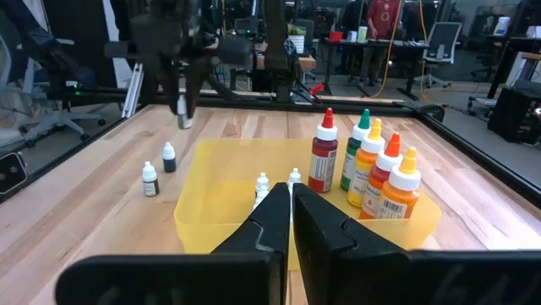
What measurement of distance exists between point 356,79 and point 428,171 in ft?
15.294

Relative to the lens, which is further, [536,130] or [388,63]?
[388,63]

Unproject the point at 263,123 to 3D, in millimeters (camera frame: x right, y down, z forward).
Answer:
(-12, -66, 660)

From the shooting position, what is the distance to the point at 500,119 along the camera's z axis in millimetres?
3053

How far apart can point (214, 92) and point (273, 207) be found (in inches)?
30.17

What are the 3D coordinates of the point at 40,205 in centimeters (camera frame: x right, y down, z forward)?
(-29.1, 6.9, 34.7)

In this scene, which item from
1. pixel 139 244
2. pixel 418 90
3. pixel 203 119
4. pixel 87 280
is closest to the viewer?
pixel 87 280

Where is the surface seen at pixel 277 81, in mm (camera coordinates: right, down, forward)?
(25, -183, 729)

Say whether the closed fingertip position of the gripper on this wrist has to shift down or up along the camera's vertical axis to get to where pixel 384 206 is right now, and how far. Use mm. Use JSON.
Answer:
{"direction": "down", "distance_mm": 38}

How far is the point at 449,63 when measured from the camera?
4.417 m

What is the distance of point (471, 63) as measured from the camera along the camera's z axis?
446.1 centimetres

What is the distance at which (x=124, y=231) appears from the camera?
314 mm

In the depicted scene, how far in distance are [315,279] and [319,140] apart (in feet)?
0.994

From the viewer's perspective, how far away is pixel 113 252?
287 millimetres

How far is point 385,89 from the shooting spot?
4668 mm

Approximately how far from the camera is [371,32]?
3.885 metres

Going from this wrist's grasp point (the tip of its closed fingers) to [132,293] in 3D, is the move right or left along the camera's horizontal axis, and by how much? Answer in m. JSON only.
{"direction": "left", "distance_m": 0.029}

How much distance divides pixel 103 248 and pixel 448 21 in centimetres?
522.2

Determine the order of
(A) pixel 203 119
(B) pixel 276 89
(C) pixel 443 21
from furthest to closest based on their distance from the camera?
1. (C) pixel 443 21
2. (B) pixel 276 89
3. (A) pixel 203 119

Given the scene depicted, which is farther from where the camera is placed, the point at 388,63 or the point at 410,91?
the point at 410,91

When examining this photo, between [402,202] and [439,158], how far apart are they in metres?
0.324

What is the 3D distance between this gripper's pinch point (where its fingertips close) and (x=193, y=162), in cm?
24.7

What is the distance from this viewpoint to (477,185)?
440 mm

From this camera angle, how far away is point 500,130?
3.044m

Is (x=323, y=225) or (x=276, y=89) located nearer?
(x=323, y=225)

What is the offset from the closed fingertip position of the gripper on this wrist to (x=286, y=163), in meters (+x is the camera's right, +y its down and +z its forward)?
(0.017, 0.001, 0.305)

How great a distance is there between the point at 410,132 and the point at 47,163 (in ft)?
2.371
